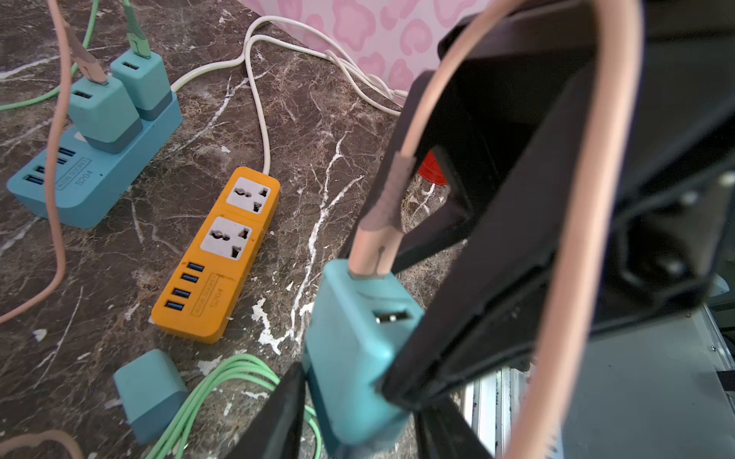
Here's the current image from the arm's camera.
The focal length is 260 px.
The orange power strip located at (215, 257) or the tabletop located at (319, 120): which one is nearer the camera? the orange power strip
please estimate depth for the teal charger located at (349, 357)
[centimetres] ~6.8 centimetres
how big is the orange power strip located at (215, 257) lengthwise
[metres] ~0.160 metres
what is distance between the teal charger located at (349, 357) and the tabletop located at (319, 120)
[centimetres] ~38.9 centimetres
